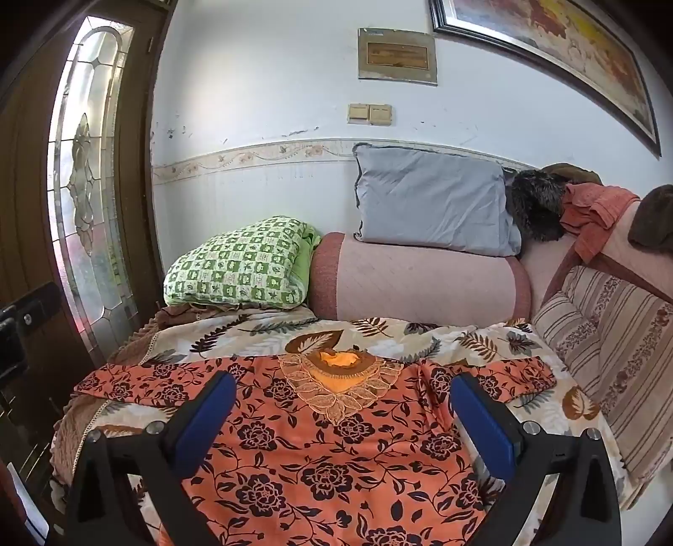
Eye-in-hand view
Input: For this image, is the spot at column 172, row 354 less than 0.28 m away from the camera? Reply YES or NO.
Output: NO.
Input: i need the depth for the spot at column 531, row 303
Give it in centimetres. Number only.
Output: 77.6
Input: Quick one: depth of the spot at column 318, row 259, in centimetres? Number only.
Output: 86.1
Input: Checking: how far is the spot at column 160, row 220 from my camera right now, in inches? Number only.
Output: 40.4
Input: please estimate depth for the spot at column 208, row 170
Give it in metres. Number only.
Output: 0.966
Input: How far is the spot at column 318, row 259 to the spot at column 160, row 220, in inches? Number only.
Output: 35.0
